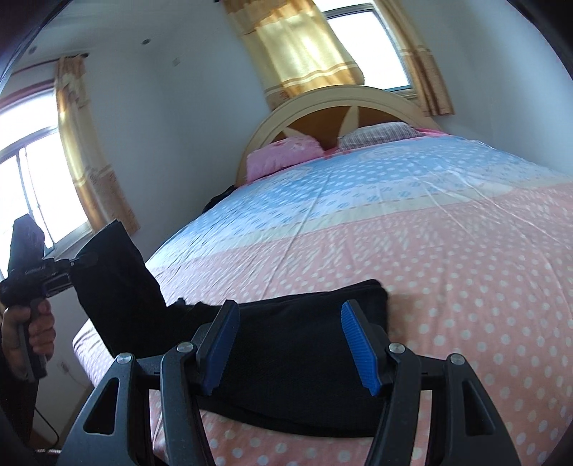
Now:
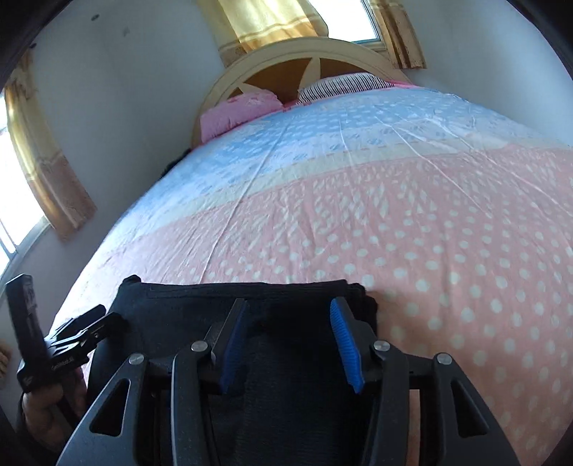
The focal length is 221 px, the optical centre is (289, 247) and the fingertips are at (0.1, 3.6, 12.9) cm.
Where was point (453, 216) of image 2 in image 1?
[455, 248]
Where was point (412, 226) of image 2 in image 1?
[423, 255]
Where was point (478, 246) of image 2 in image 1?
[470, 267]
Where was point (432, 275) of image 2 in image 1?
[432, 287]
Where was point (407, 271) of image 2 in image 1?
[416, 284]
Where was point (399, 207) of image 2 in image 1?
[416, 243]
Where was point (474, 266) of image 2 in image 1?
[464, 281]
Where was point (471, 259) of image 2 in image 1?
[463, 276]
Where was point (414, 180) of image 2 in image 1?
[431, 225]
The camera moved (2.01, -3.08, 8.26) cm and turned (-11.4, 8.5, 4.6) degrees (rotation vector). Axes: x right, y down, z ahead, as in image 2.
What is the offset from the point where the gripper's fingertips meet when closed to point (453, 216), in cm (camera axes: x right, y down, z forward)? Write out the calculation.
Match in image 1: (455, 248)
Lens distortion: too large to triangulate
Estimated depth ≈ 16.2 cm
Right of the camera ≈ 15.3 cm
Down from the camera ≈ -2.8 cm
Offset = (right, down, depth) − fingertips = (15.3, -2.8, 16.2) − (0.1, 3.6, 12.9) = (15.2, -6.4, 3.3) cm
Is that point where the fingertips would close? no
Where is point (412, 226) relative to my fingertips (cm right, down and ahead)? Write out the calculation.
Match in image 1: (423, 255)
Lens distortion: too large to triangulate
Estimated depth ≈ 17.5 cm
Right of the camera ≈ 11.0 cm
Down from the camera ≈ -1.9 cm
Offset = (right, down, depth) − fingertips = (11.0, -1.9, 17.5) − (0.1, 3.6, 12.9) = (10.9, -5.5, 4.6) cm
Is that point where the fingertips would close? no
